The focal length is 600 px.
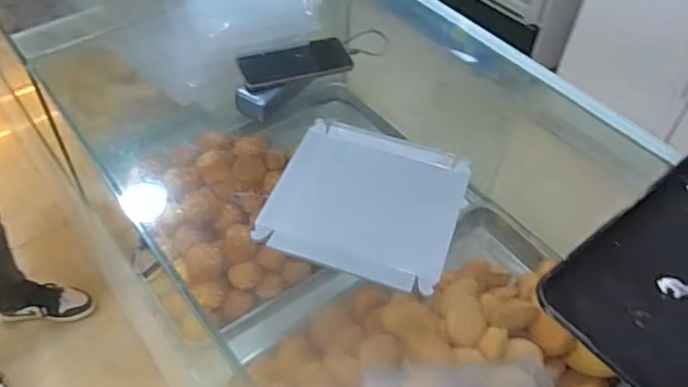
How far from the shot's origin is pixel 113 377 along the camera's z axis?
1598mm

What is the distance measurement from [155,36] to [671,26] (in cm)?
154.2

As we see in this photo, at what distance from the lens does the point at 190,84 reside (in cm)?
89.2

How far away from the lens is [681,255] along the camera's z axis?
28.33 inches

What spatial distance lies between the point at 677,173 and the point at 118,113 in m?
0.987

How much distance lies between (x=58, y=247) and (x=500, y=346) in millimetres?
1612

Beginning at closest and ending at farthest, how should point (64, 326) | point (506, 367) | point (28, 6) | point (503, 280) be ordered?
point (506, 367)
point (503, 280)
point (28, 6)
point (64, 326)

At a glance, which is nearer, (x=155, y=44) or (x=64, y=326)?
(x=155, y=44)

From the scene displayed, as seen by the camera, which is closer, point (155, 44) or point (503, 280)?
point (155, 44)

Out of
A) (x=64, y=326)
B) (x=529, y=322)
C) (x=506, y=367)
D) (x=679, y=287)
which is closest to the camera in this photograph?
(x=679, y=287)

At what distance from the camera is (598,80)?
203.4 cm

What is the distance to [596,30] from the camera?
1.967 meters

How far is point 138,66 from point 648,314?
75.4 cm

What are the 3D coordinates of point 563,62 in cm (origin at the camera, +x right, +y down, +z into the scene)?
(76.7, -45.9, 211.2)

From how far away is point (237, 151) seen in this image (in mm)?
1061

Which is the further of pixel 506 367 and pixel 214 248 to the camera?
pixel 214 248

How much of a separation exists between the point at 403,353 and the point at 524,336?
0.666 ft

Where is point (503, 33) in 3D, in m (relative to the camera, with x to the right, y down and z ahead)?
(0.599, -0.602, 2.260)

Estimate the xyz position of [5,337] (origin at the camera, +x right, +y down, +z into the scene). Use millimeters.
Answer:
(-955, 405, 1659)

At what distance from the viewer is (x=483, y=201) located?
114.9 centimetres

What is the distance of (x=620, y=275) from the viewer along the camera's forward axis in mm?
693

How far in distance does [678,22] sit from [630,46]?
170 millimetres

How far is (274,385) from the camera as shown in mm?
875
